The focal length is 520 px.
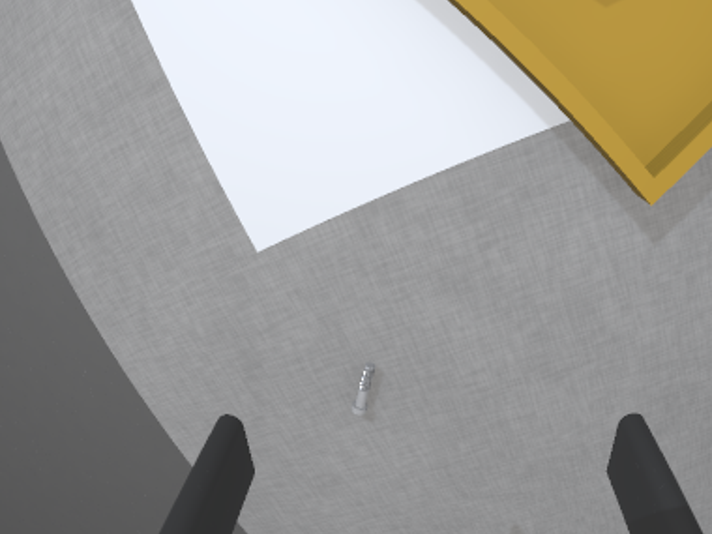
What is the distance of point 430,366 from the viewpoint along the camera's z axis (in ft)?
0.781

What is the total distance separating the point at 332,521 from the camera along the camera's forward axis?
28.9 cm

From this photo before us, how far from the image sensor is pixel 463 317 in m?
0.226

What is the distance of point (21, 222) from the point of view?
1.246 m

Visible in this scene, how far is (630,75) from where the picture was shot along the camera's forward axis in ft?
0.572

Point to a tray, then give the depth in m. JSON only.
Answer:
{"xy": [611, 6], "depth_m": 0.166}

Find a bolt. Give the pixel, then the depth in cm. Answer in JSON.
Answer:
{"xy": [364, 390], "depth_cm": 24.1}

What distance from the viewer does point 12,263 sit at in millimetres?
1302

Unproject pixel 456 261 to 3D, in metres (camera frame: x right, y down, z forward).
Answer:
(0.042, -0.002, 0.217)

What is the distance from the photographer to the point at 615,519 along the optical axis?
0.265 m

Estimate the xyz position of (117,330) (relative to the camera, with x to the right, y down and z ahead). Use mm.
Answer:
(-126, 32, 256)

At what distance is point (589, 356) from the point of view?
22.5cm
